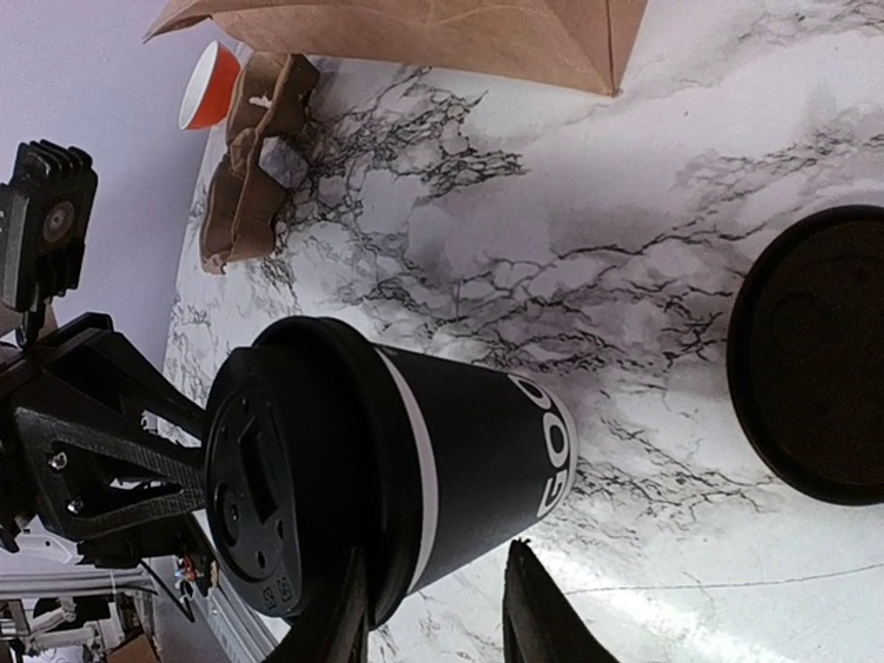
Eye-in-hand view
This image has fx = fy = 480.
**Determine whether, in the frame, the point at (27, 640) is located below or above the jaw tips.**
below

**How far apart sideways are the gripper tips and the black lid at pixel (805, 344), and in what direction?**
right by 0.104 metres

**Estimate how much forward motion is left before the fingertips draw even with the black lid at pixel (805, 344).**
approx. 0.030 metres

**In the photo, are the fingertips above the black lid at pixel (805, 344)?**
no

